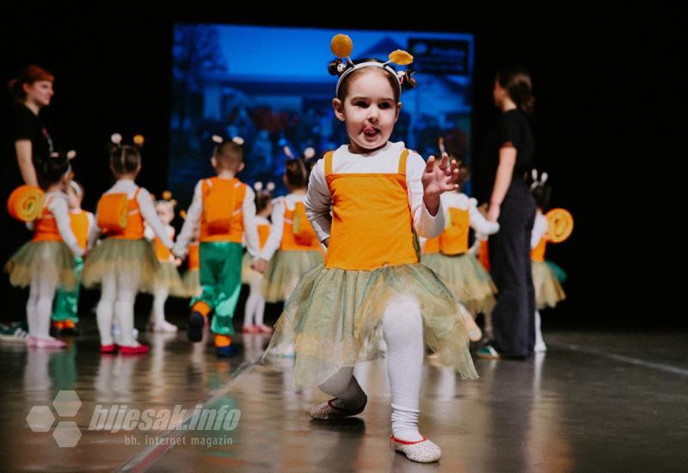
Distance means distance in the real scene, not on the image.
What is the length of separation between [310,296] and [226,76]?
602cm

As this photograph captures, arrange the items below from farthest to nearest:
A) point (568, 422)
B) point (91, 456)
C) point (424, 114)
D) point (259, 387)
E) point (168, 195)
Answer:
point (424, 114)
point (168, 195)
point (259, 387)
point (568, 422)
point (91, 456)

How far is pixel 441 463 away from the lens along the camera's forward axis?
6.79 feet

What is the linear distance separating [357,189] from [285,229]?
2.72 meters

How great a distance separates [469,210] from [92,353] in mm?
2192

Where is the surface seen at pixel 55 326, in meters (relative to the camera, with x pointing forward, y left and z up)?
(5.71, 1.86, -0.58)

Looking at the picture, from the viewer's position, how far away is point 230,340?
4.45m

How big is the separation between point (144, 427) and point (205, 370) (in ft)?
4.62

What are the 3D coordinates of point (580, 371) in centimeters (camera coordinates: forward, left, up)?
(407, -109, -62)

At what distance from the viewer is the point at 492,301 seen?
5.20 m

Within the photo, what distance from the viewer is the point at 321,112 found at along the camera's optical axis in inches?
317

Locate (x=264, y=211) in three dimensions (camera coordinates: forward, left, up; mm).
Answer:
(7070, 635, 203)

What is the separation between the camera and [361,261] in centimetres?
235

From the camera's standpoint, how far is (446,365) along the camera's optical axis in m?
2.28

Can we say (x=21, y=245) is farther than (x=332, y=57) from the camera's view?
No

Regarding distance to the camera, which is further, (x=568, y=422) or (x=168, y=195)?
(x=168, y=195)

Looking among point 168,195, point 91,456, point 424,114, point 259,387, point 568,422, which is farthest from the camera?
point 424,114

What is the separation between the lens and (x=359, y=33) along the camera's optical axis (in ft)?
26.5

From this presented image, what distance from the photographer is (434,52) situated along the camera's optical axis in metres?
8.14

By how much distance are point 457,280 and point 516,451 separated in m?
2.72

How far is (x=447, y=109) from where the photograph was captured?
812 cm

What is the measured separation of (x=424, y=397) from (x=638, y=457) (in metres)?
1.01

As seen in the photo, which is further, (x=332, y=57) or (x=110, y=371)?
(x=332, y=57)
